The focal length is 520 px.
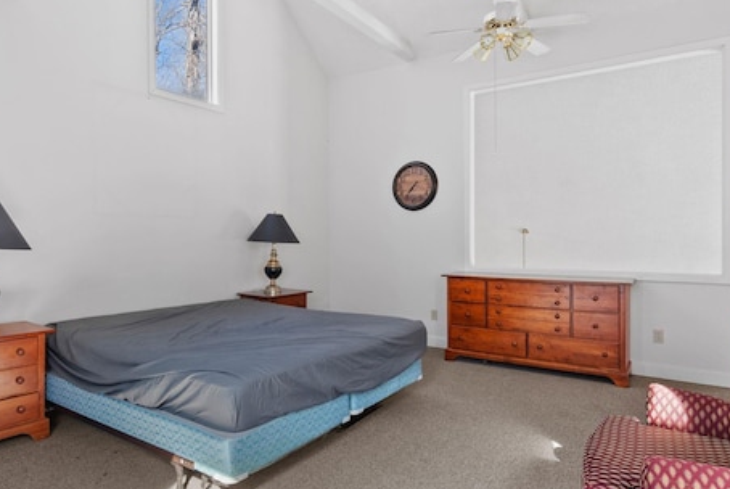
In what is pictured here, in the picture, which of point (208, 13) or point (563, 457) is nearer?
point (563, 457)

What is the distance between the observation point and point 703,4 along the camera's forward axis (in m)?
4.27

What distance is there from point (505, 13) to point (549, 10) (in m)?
1.51

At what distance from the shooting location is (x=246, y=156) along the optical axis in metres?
4.93

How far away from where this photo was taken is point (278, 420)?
2.32 meters

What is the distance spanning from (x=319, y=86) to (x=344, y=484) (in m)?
4.65

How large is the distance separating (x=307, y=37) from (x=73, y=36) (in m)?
2.80

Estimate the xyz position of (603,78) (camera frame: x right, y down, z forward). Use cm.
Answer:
(206, -146, 476)

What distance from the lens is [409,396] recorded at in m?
3.74

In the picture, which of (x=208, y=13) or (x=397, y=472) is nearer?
(x=397, y=472)

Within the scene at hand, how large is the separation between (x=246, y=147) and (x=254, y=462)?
134 inches

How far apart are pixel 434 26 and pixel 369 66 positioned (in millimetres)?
938

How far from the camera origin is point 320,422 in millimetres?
2622

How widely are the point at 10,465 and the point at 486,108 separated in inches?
189

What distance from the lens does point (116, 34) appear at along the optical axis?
375 cm

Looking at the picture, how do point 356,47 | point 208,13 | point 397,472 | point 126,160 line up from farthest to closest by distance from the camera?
1. point 356,47
2. point 208,13
3. point 126,160
4. point 397,472

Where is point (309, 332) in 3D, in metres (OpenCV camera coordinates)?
(-0.36, 0.55, 3.23)

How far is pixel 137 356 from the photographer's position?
253 cm

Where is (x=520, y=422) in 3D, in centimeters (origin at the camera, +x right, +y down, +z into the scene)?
(94, 109, 331)

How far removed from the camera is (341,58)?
19.0ft

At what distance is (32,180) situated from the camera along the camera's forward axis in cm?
321

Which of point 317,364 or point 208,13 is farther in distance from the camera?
point 208,13

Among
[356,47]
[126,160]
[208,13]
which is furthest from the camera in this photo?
[356,47]
